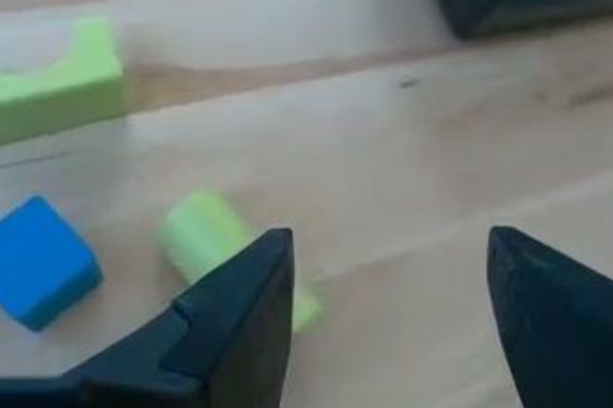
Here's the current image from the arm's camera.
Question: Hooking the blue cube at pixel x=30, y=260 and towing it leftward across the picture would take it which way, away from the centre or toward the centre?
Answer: Away from the centre.

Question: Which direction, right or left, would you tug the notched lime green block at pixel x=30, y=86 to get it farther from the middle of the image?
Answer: Left.

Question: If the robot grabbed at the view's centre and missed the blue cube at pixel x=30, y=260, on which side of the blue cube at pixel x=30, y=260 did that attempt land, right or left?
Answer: Right.

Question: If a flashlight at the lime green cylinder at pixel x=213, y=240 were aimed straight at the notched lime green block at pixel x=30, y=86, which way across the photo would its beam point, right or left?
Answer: Left.

